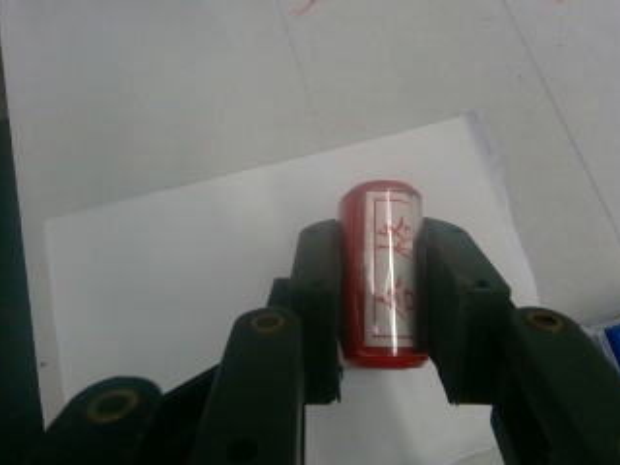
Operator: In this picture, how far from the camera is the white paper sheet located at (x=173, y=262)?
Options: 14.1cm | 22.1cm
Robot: 14.1cm
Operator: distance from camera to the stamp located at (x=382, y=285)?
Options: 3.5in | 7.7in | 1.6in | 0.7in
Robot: 3.5in
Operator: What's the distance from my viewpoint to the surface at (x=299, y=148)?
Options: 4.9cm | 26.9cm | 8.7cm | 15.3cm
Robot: 15.3cm
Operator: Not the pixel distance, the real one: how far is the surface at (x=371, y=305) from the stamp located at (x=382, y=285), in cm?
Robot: 0.5cm.
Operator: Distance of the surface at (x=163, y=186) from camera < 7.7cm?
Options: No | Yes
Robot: No
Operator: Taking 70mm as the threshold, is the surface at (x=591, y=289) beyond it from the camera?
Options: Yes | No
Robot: Yes
